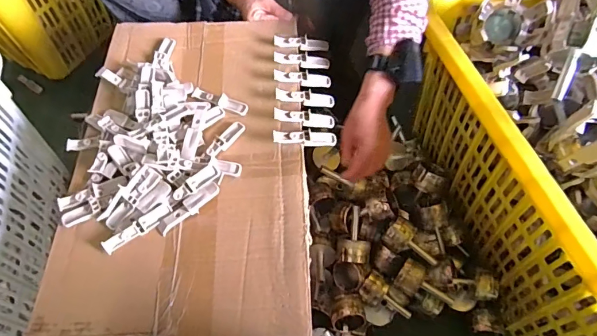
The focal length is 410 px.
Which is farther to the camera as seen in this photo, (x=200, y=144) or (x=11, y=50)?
(x=11, y=50)

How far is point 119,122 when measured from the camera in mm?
679

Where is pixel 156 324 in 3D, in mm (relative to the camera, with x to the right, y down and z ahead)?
(-180, 198, 506)

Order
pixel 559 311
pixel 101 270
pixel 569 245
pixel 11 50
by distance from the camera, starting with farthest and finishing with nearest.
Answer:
pixel 11 50, pixel 559 311, pixel 101 270, pixel 569 245

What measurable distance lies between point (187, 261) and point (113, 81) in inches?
14.82

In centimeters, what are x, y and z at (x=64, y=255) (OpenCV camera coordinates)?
(-33.1, 12.3, 56.0)

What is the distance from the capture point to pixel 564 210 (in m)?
0.509

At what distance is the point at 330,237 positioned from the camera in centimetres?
83.2

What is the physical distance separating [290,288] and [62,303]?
0.991 feet

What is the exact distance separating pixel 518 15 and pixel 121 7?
767mm

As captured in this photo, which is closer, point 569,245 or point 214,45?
point 569,245

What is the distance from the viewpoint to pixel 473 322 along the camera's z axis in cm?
81.5

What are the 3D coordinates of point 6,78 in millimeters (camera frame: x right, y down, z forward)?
(-907, -277, 1237)

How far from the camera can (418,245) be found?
81.1 cm

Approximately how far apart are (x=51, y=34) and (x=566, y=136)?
128.9cm

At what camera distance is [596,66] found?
0.595 metres

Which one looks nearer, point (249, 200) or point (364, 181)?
point (249, 200)

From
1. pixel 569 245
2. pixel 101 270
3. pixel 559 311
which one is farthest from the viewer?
pixel 559 311

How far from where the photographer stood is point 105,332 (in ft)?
1.652

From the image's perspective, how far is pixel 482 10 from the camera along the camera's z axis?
675mm

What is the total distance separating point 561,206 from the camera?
0.512 metres

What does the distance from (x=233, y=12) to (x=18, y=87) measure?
2.527ft

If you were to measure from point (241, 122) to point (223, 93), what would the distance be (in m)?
0.062
